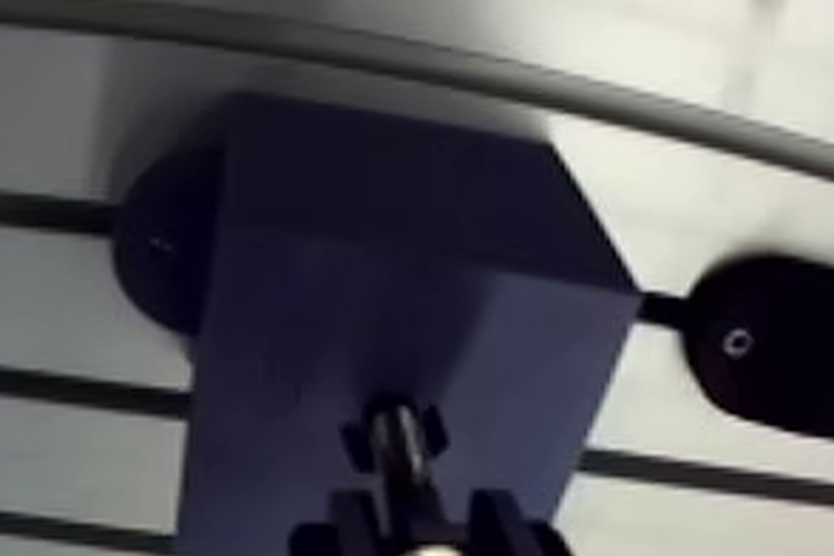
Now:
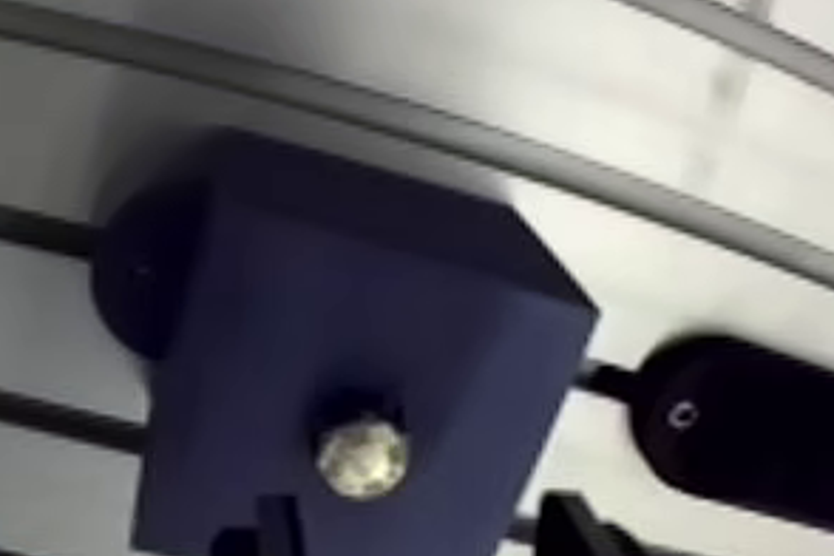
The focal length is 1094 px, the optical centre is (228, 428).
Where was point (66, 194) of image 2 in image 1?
[75, 174]
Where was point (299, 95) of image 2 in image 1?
[305, 46]
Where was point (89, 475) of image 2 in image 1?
[133, 441]
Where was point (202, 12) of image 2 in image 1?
out of view
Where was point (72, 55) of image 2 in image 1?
[59, 32]
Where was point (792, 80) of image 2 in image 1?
out of view
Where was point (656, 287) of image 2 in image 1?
[702, 211]
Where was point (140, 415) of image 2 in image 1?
[181, 382]
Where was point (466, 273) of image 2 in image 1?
[488, 264]
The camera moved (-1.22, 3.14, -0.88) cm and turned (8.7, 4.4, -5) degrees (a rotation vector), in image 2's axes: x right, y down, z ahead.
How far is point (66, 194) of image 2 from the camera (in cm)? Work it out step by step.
Same point in image 1: (75, 174)
Lens distortion: small
Corrected for the turn = (75, 174) rotated by (-8.7, -4.4, 5) degrees = (8, 326)
Shift in y = 326 - 194 = 132 px
Pixels from centre = 326 - 428 = -102 px
Depth = (focal length × move down - pixels from centre × move ahead) / shift = (1094 × 3.14 - (-102) × (-0.88)) / 132 = (3435.16 - 89.76) / 132 = 3345.4 / 132 = 25.3 cm
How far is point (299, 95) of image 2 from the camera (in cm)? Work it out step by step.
Same point in image 1: (305, 46)
Lens distortion: too large to triangulate
Depth by eye ≈ 25.1 cm
